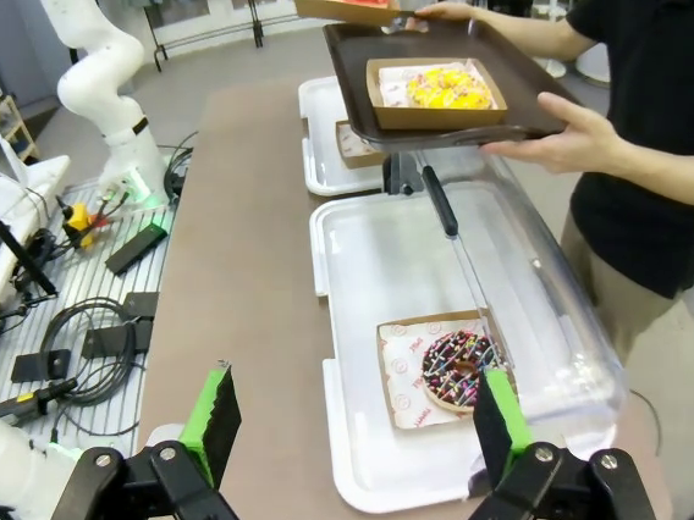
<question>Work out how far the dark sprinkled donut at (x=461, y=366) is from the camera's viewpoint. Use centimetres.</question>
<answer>around 45.3 cm</answer>
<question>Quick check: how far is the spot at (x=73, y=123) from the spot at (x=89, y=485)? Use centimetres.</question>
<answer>around 423.6 cm</answer>
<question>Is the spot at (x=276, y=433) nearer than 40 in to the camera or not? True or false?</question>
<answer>true</answer>
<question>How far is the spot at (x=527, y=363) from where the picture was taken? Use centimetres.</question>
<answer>around 48.0 cm</answer>
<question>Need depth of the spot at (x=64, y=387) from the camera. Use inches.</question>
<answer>around 25.9 in</answer>
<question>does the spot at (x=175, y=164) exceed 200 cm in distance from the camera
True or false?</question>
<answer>false</answer>
